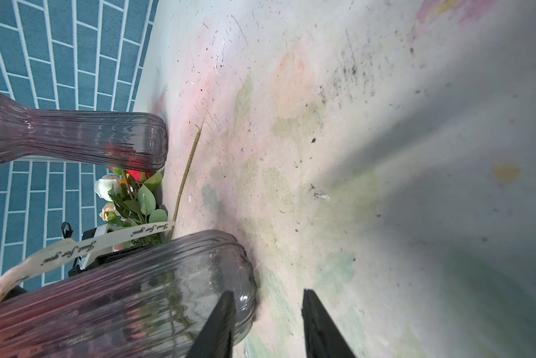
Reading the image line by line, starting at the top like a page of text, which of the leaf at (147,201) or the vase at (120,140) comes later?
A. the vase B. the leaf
B
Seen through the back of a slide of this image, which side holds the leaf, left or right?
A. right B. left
A
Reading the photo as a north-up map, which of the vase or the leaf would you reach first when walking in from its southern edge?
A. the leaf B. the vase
A
